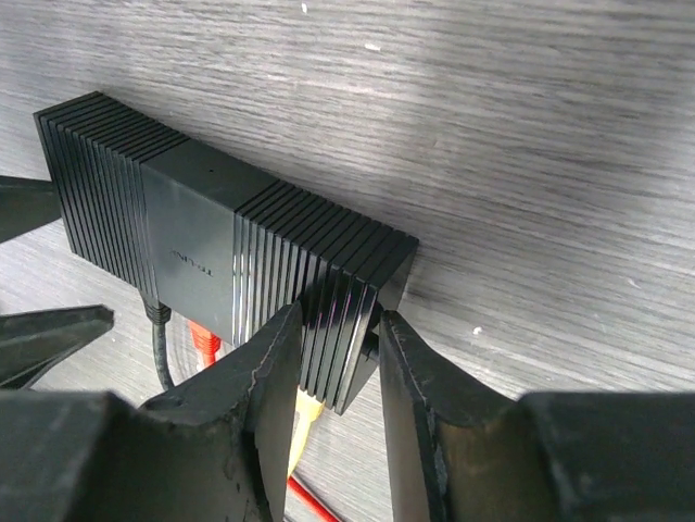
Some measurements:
Operator: Find the depth of the spot at pixel <640, 297>.
Robot: The depth is 12 cm.
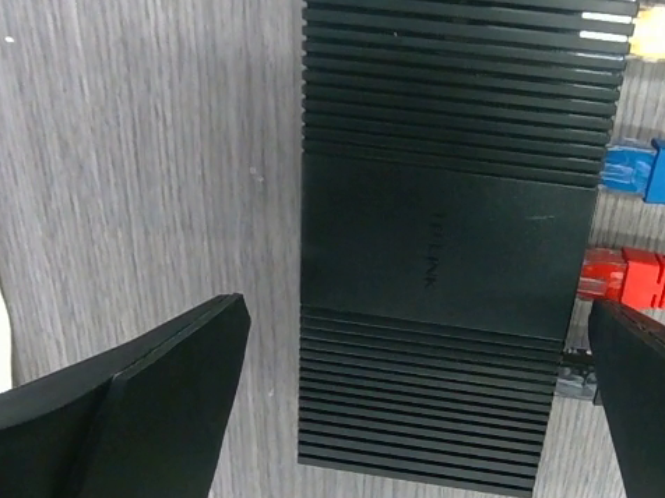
Operator: Find the depth of the spot at pixel <285, 66>.
Robot: The depth is 15 cm.
